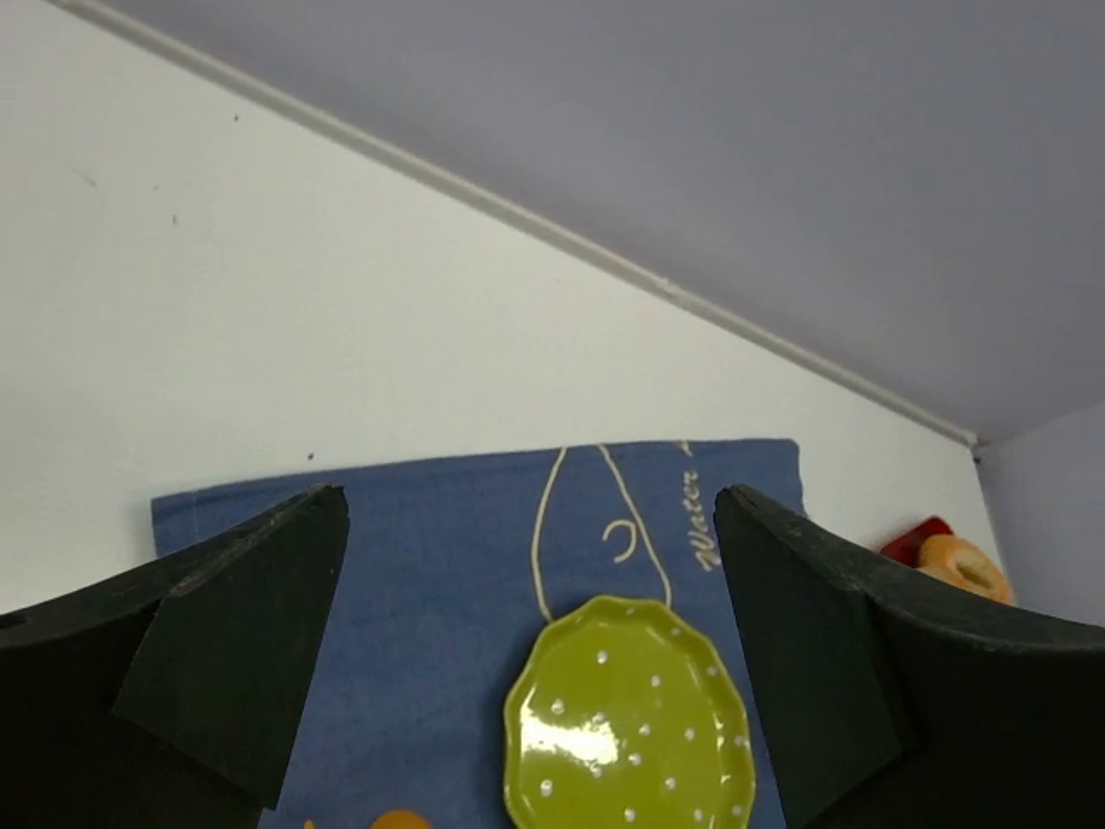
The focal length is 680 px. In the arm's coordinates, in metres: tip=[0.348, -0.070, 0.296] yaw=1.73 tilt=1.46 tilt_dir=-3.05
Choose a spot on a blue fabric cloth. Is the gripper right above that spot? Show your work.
Blue fabric cloth: at (435, 622)
Where the gripper would land: (284, 696)
Error right in the picture ≈ 0.080 m
Error up in the picture ≈ 0.049 m
Picture right, in the arm's axes = (cos(yaw), sin(yaw)) = (cos(1.73), sin(1.73)) = (-0.159, 0.987)
Picture up, in the arm's axes = (-sin(yaw), cos(yaw)) = (-0.987, -0.159)
Move = error right × picture right + error up × picture up = 0.080 × (-0.159, 0.987) + 0.049 × (-0.987, -0.159) = (-0.061, 0.071) m
Target = tip + move = (0.348, -0.070) + (-0.061, 0.071) = (0.287, 0.001) m
Distance to move = √((-0.061)² + 0.071²) = 0.094 m
Lined up (within 0.02 m)? 0.094 ≥ 0.02, so no
